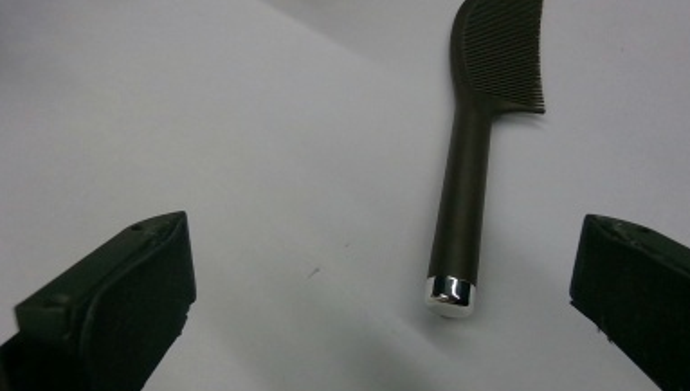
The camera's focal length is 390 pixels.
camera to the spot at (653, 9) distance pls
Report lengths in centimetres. That's 24.1 cm.
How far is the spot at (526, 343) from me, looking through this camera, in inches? Maybe 5.9 in.
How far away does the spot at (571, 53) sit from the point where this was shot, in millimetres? That's 227 mm.
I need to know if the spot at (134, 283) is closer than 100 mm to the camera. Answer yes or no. yes
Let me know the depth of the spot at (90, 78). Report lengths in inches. 9.7 in, roughly.
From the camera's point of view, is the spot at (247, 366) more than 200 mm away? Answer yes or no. no
